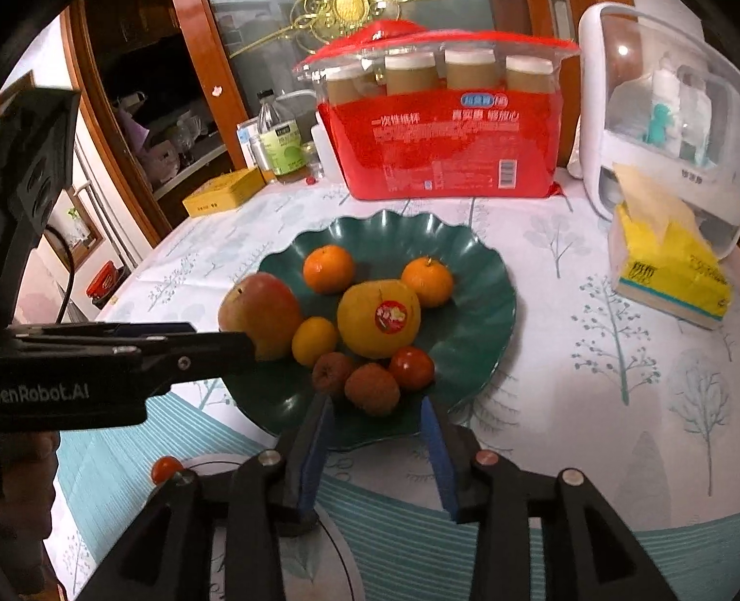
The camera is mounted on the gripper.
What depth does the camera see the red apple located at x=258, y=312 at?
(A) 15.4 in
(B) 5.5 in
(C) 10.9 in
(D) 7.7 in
D
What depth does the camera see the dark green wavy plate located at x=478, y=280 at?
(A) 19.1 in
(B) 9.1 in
B
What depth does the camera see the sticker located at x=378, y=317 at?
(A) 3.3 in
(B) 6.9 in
B
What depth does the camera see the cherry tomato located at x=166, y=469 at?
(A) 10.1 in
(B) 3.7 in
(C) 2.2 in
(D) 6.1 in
D
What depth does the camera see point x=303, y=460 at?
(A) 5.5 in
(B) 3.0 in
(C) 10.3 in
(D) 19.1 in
B
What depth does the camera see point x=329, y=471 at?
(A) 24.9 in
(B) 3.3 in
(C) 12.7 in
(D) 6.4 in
D
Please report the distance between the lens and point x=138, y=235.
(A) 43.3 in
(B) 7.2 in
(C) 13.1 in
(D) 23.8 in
A
